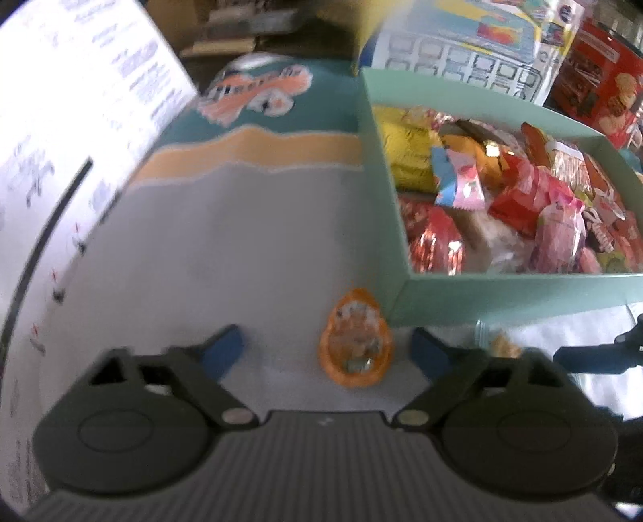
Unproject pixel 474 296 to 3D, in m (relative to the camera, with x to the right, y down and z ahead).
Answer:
(0.074, 0.019, 0.134)

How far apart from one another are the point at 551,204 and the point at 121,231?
1.078 ft

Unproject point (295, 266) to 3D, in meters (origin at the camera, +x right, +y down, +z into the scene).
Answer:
(-0.018, 0.005, 0.186)

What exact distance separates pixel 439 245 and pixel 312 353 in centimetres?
9.7

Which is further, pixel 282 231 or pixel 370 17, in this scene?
pixel 370 17

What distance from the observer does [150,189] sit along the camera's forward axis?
0.747 feet

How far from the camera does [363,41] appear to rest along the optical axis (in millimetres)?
311

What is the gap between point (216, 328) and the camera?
0.161 metres

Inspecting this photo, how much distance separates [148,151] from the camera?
273 millimetres

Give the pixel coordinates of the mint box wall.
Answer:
(386, 201)

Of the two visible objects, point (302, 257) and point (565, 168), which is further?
point (565, 168)

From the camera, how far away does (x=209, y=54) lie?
0.403 m

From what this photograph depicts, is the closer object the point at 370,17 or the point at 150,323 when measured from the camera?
the point at 150,323

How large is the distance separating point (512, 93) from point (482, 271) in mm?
359

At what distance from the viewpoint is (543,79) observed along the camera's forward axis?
301mm

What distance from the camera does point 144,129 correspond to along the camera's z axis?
10.55 inches

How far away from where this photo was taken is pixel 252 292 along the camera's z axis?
0.175 m

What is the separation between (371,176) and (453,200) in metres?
0.060
